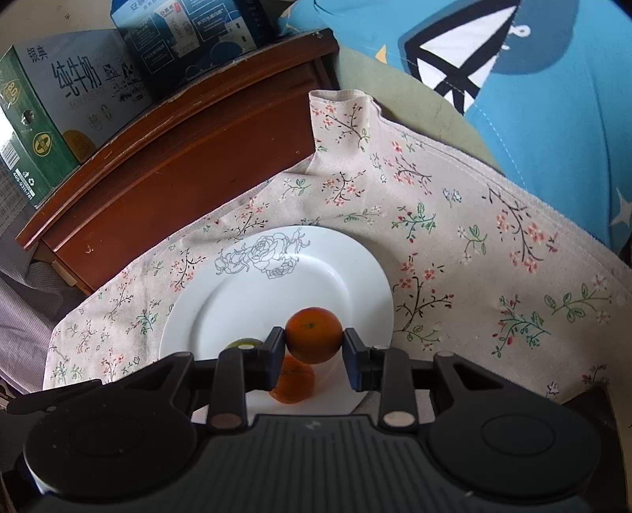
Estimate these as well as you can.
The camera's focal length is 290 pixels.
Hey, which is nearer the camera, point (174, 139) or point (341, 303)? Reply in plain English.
Comparing point (174, 139) and point (341, 303), the smaller distance from the camera belongs to point (341, 303).

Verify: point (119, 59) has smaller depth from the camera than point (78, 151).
No

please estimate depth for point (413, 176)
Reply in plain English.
The camera is separated from point (413, 176) by 0.224 m.

